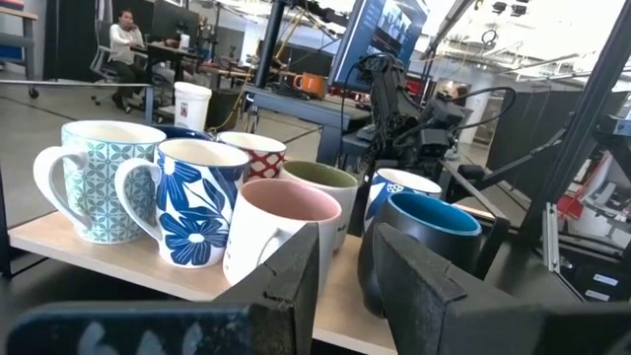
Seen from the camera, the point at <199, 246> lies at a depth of 11.2 inches.
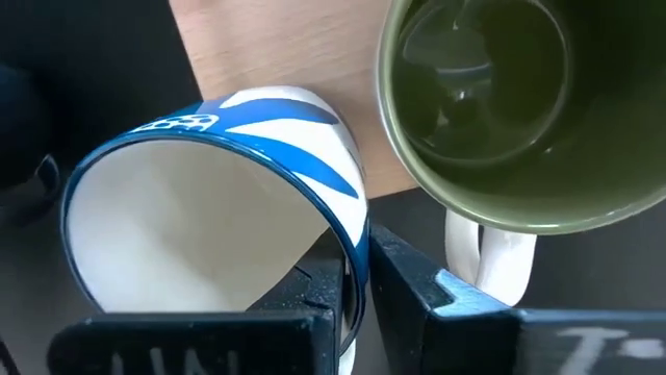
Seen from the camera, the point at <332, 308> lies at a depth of 2.4 inches.
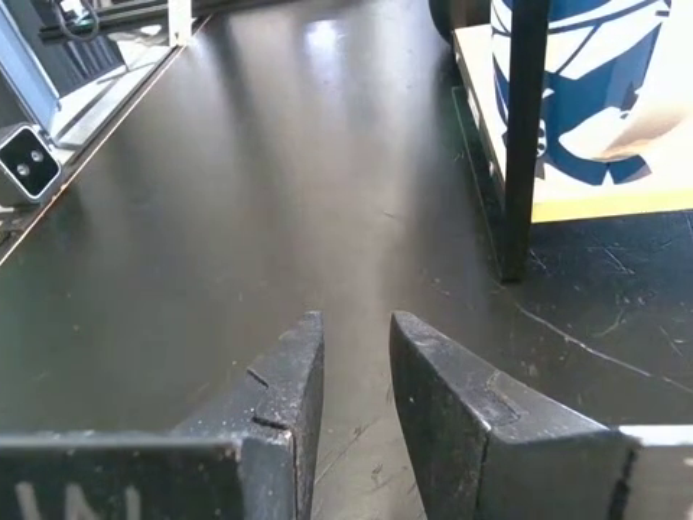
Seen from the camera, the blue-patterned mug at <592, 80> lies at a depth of 6.0 inches.
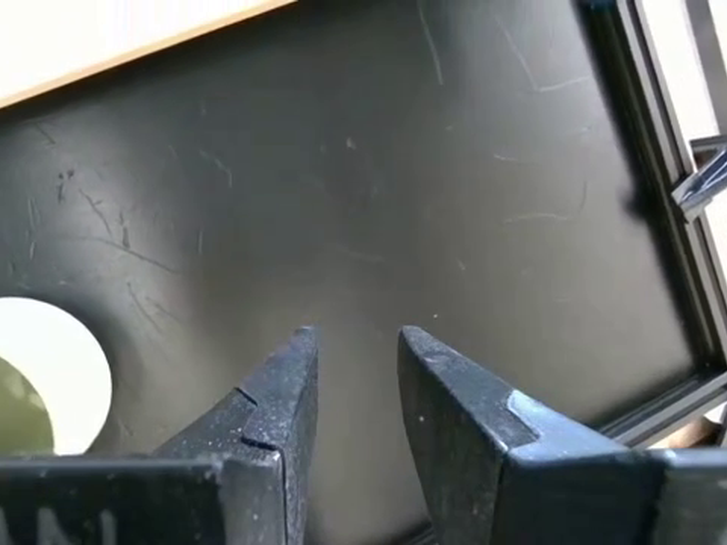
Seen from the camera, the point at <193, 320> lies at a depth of 11.3 inches.
